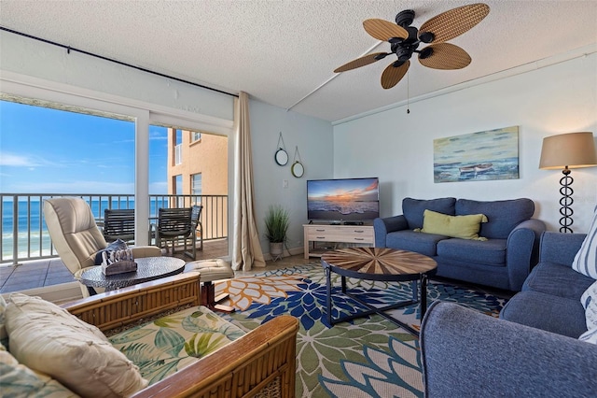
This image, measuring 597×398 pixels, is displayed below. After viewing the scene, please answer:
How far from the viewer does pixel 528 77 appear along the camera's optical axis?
279cm

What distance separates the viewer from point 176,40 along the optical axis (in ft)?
7.40

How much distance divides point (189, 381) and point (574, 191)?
375 centimetres

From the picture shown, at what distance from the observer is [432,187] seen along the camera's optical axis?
11.8 ft

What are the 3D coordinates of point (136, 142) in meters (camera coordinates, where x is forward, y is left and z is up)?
(2.77, 1.84, 0.64)

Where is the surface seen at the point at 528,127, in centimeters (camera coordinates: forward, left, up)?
(281, -265, 82)

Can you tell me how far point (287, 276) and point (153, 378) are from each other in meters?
2.29

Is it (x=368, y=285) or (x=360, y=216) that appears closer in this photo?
(x=368, y=285)

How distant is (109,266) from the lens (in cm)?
154

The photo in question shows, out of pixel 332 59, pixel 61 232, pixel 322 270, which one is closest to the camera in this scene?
pixel 61 232

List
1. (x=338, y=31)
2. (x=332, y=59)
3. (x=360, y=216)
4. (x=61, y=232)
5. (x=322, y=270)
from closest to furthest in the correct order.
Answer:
1. (x=61, y=232)
2. (x=338, y=31)
3. (x=332, y=59)
4. (x=322, y=270)
5. (x=360, y=216)

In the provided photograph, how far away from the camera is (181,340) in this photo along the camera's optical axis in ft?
3.34

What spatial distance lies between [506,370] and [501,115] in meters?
3.54

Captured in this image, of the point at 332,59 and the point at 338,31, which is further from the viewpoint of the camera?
the point at 332,59

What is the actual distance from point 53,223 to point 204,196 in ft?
10.6

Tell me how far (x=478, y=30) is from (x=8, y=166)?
464 centimetres

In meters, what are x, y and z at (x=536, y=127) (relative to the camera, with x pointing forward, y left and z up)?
(2.76, -2.70, 0.81)

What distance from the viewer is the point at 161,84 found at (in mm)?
2887

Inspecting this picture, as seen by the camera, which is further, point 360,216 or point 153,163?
point 360,216

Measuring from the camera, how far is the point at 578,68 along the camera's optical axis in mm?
2500

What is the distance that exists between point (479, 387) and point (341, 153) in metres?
4.51

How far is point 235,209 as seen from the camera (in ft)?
11.4

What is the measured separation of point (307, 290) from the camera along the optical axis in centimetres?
254
